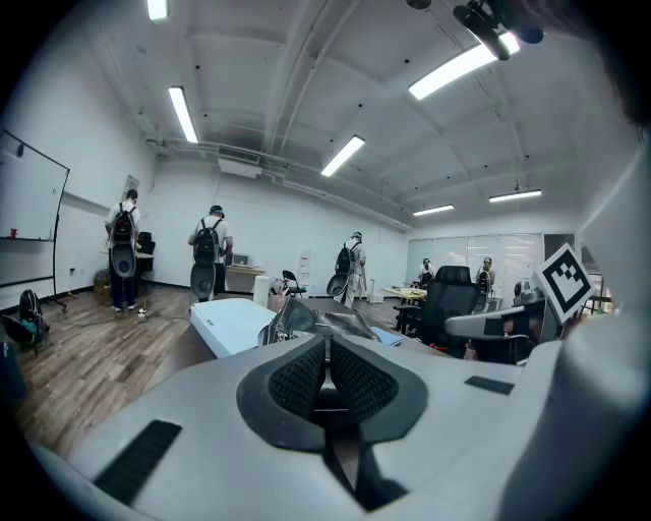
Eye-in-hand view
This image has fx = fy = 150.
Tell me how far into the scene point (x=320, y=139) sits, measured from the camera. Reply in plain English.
From where the picture was taken, point (x=320, y=139) is about 2.89 m away.

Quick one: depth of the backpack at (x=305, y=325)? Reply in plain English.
The range from the camera to the backpack at (x=305, y=325) is 0.32 m.

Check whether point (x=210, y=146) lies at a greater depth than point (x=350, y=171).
nope

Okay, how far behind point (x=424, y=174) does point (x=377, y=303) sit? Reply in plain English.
With point (x=424, y=174) set to zero depth, point (x=377, y=303) sits at 1.07 m.

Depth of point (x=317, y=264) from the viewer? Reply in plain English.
From where the picture was taken, point (x=317, y=264) is about 4.20 m away.

